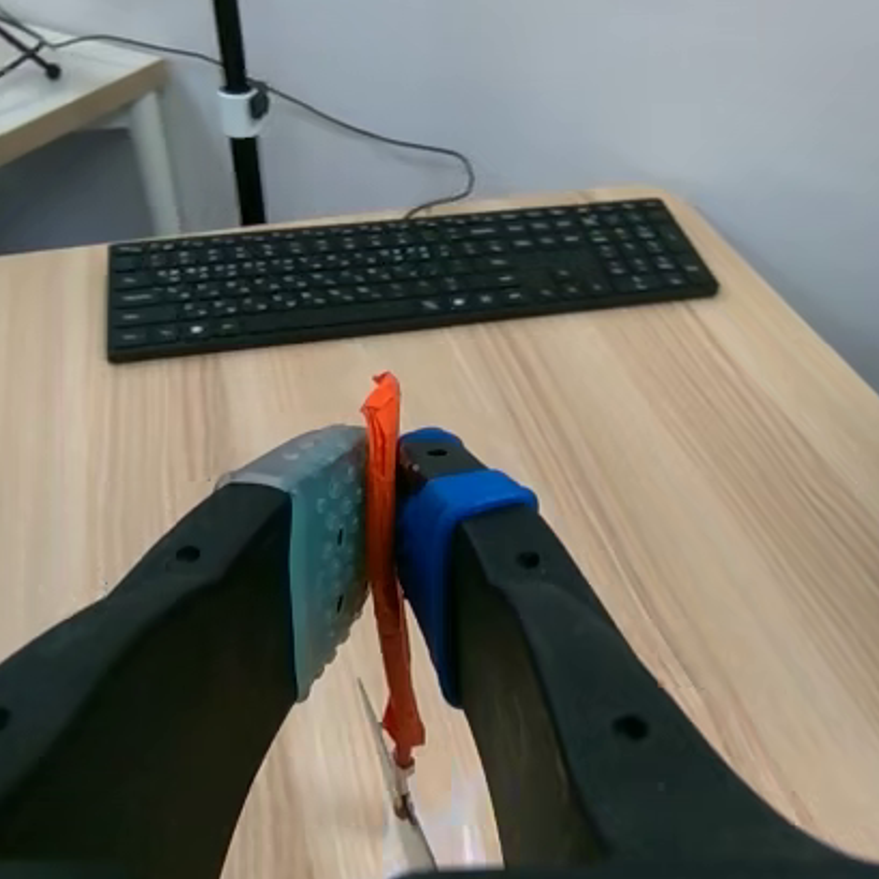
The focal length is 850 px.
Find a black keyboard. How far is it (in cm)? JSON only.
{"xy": [233, 291], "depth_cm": 55.4}
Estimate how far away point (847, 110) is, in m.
0.621
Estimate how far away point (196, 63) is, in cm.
83.4
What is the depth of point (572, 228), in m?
0.631
